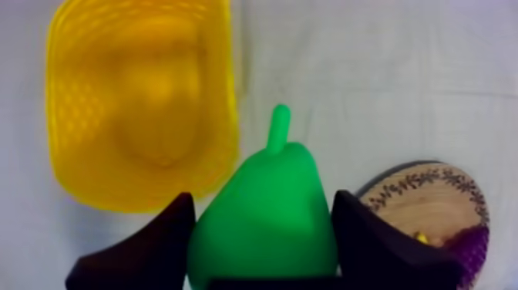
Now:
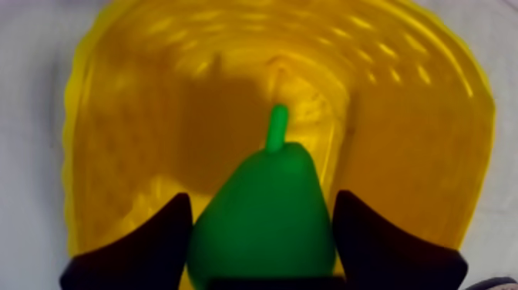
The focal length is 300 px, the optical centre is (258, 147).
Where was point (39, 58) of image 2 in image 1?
[35, 68]
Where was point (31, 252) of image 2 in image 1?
[34, 195]
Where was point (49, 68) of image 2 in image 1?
[41, 72]
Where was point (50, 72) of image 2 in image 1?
[42, 74]
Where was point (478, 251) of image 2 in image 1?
[366, 133]
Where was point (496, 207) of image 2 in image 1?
[365, 91]
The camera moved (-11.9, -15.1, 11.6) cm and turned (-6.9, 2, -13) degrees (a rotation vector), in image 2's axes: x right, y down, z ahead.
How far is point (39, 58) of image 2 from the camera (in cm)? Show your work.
Same point in image 1: (35, 68)
Lens distortion: too large to triangulate
Depth ≈ 18.4 cm
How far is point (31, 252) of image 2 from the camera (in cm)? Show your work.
Same point in image 1: (34, 195)
Lens distortion: too large to triangulate
Depth ≈ 21.7 cm
